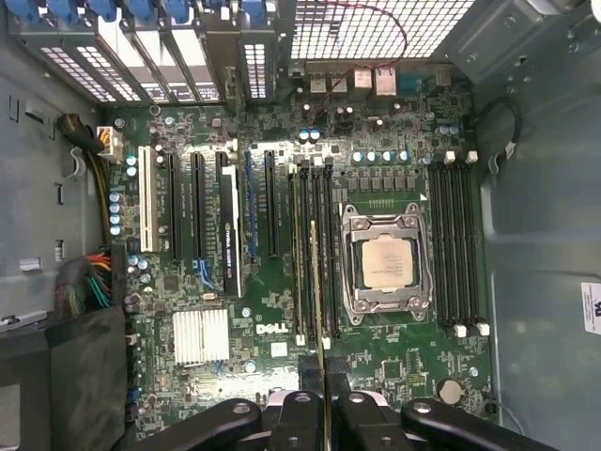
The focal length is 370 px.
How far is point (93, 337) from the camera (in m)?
0.235
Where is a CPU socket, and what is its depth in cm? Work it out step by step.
Pixel: (387, 277)
Opposite edges: (382, 216), (389, 312)
Size in pixels = sqrt((389 - 382)**2 + (312 - 216)**2) = 96 px
Real size ~ 8.3 cm
Depth = focal length * real size / size in pixels = 370 * 8.3 / 96 = 32.0 cm
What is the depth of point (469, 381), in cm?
32.4
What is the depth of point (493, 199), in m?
0.322
